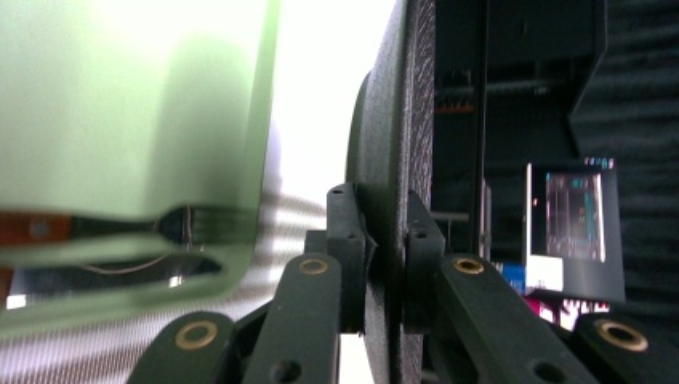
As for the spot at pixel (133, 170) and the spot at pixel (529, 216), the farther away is the spot at pixel (529, 216).
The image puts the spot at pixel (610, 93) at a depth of 170 cm.
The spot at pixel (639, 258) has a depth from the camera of 167 cm.
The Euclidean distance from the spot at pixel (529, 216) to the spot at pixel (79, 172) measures 166 cm.
